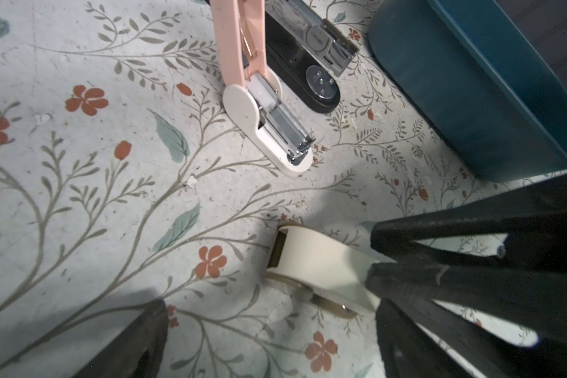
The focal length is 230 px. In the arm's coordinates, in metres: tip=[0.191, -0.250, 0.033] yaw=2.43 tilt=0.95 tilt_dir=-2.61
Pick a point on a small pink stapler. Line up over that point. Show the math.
Small pink stapler: pixel (255, 109)
Where the gripper would land: (249, 310)
Offset right in the picture ≈ -0.008 m, ignoring height (the point only appears right of the landing spot because of the viewpoint)
Offset up in the picture ≈ 0.093 m
Picture right, in the arm's axes = (cos(yaw), sin(yaw)) = (cos(2.43), sin(2.43)) = (-0.757, 0.653)
Picture up, in the arm's axes = (-sin(yaw), cos(yaw)) = (-0.653, -0.757)
Move = offset right × picture right + offset up × picture up = -0.008 × (-0.757, 0.653) + 0.093 × (-0.653, -0.757) = (-0.055, -0.076) m
Target = tip + move = (0.191, -0.250) + (-0.055, -0.076) = (0.136, -0.326) m
Length of the move = √((-0.055)² + (-0.076)²) = 0.094 m
Lined up before the move (within 0.02 m)? 0.094 ≥ 0.02, so no
